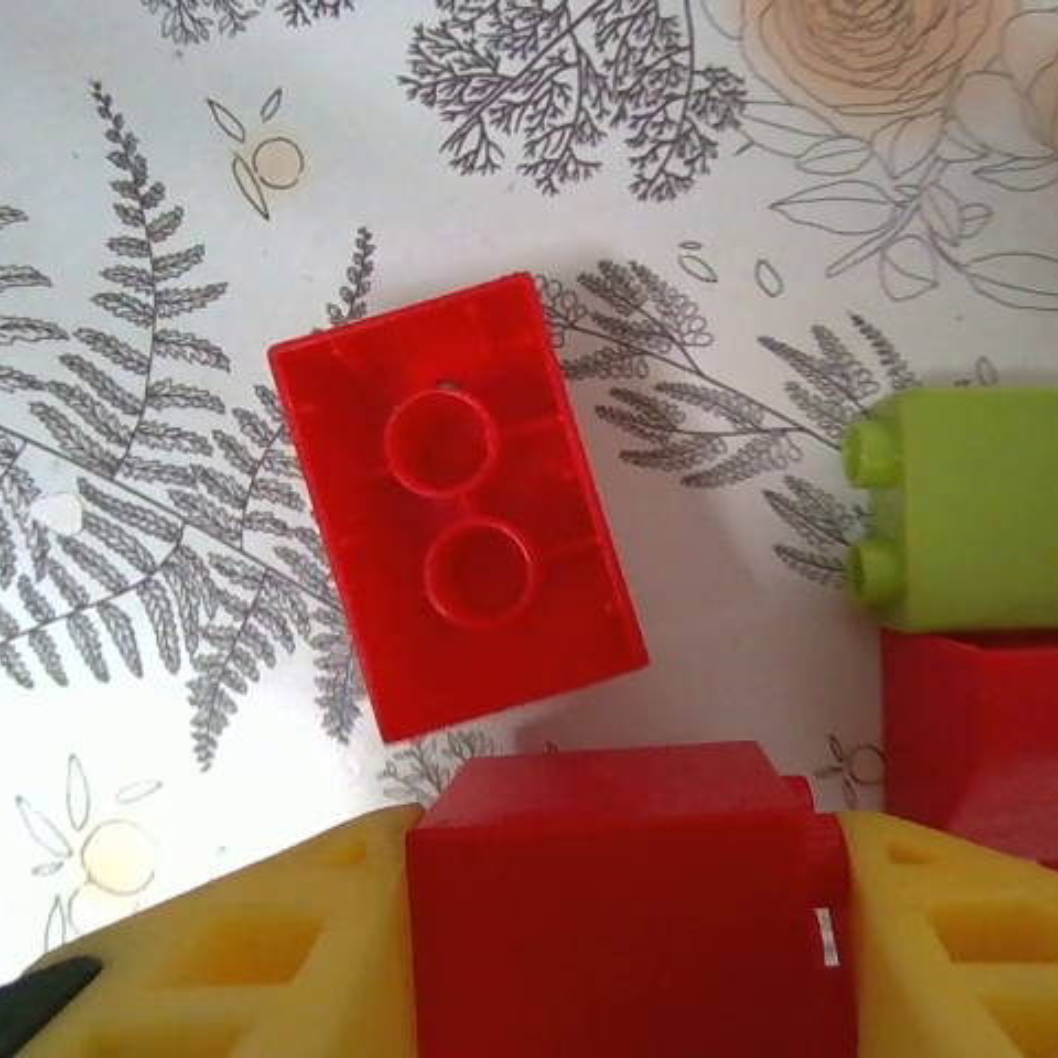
Question: Seen by the camera, which item is not farther right, the green brick seen at <1032, 505> or the red lego seen at <428, 413>?
1) the red lego
2) the green brick
Answer: 1) the red lego

Question: Taking x as the pixel column, increasing rightward, which object would argmax over x return: the red lego seen at <428, 413> or the green brick seen at <1032, 505>?
1) the green brick
2) the red lego
Answer: 1) the green brick

